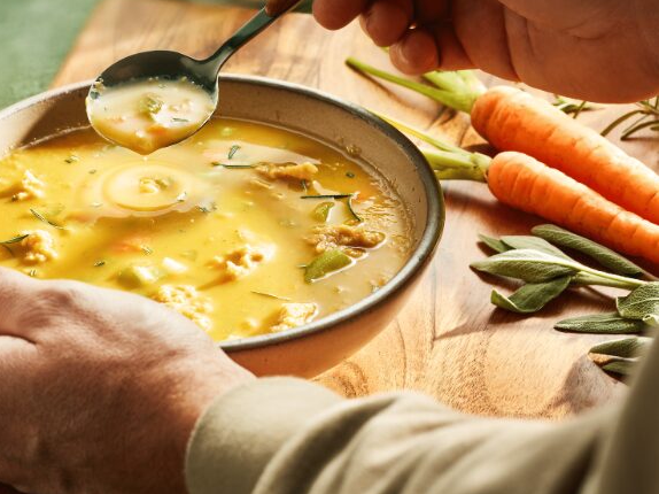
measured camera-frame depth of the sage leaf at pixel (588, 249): 648 mm
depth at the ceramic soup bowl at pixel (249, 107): 675 mm
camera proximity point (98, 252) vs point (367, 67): Point (98, 252)
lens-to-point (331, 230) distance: 611 mm
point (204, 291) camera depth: 587 mm
